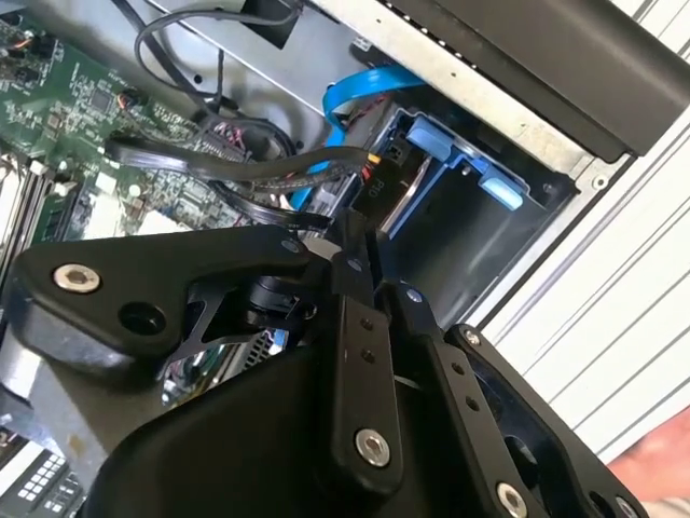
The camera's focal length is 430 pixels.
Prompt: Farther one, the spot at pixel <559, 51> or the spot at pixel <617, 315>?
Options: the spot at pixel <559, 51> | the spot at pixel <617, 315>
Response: the spot at pixel <617, 315>

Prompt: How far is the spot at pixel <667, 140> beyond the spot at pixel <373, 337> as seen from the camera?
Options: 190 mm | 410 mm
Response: 190 mm

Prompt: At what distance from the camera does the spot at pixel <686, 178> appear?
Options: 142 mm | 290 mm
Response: 290 mm

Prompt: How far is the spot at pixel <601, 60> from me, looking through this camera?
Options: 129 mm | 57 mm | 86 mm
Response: 129 mm

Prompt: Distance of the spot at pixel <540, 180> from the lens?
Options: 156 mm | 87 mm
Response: 156 mm

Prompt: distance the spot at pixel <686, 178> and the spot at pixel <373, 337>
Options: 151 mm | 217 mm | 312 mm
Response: 312 mm

